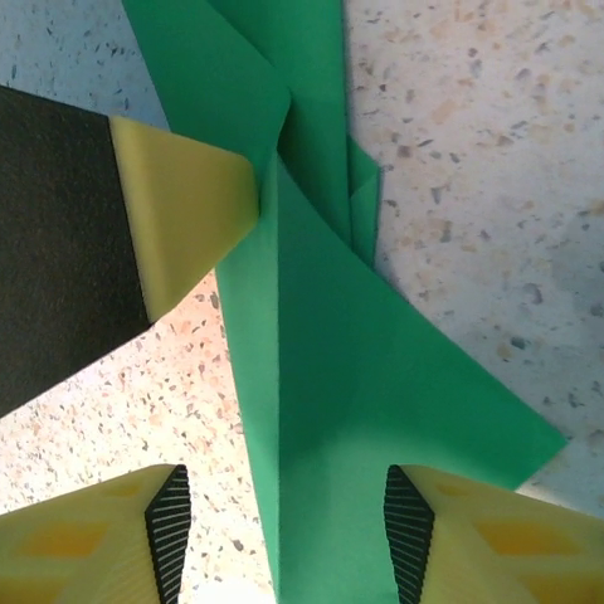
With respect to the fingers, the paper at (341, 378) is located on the right.
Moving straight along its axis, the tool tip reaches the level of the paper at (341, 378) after 0.032 meters.
